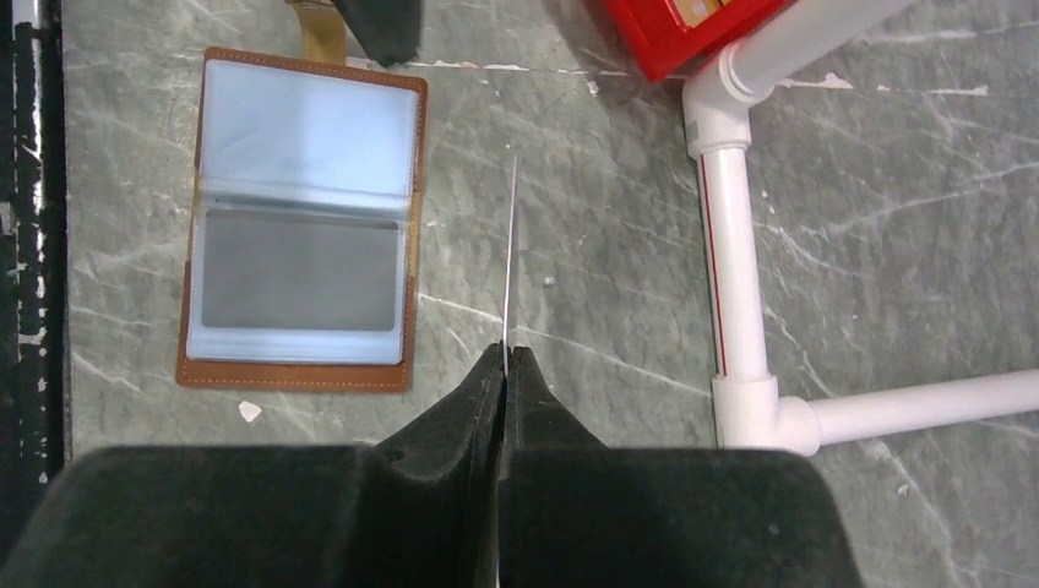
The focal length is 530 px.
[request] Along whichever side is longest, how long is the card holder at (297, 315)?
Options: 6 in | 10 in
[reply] 6 in
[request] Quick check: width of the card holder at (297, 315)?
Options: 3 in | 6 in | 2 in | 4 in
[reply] 4 in
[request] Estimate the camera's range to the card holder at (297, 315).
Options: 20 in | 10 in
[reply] 10 in
